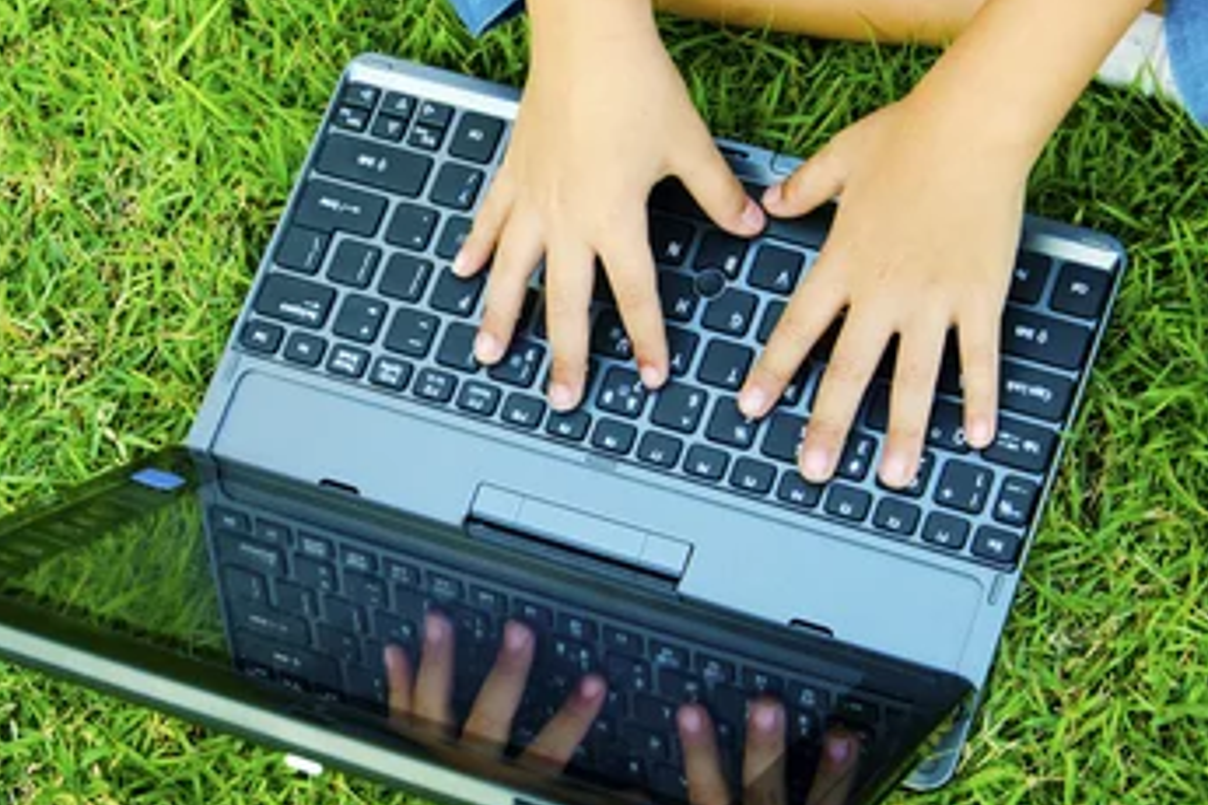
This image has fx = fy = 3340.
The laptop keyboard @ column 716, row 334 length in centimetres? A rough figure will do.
27 centimetres
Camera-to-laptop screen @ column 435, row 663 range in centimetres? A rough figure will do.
101 centimetres
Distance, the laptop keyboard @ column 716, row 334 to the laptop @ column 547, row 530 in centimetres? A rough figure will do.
9 centimetres
